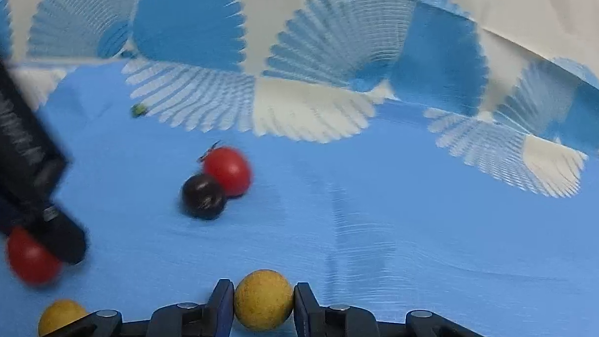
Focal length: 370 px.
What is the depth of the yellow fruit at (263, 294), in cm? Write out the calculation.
True span: about 2.3 cm
Opposite edges: (263, 269), (263, 330)
Apparent span = 330 - 269 = 61 px
Distance from the camera = focal length * true span / apparent span = 370 * 2.3 / 61 = 14.0 cm
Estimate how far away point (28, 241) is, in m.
0.139
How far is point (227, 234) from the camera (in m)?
0.207
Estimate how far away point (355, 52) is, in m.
0.381
